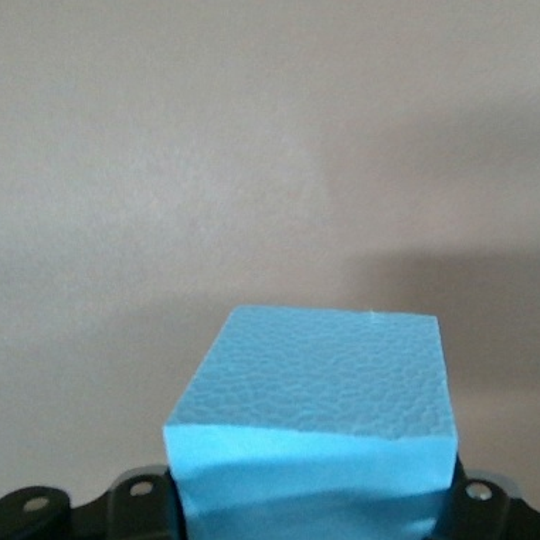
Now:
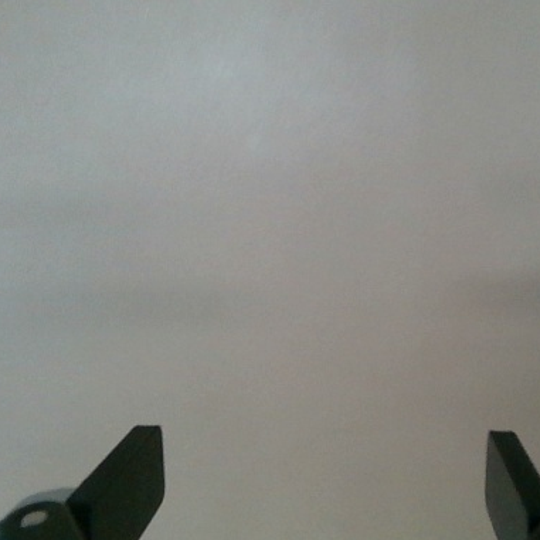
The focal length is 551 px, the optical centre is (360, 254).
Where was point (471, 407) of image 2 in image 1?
out of view
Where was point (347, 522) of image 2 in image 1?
out of view
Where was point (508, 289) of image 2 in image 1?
out of view
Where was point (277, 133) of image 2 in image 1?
hidden
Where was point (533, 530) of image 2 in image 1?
on the gripper
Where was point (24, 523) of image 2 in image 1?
on the gripper
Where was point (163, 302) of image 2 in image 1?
out of view
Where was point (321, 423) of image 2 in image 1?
out of view
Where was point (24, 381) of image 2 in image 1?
out of view
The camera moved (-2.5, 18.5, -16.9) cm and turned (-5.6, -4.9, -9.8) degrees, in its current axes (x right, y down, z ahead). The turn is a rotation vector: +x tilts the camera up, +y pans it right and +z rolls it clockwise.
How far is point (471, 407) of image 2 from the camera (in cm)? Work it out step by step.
Match in image 1: out of view, so can't triangulate
Depth by eye ≈ 49.3 cm
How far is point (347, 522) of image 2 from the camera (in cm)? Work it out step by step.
Match in image 1: out of view, so can't triangulate
Depth by eye ≈ 54.1 cm
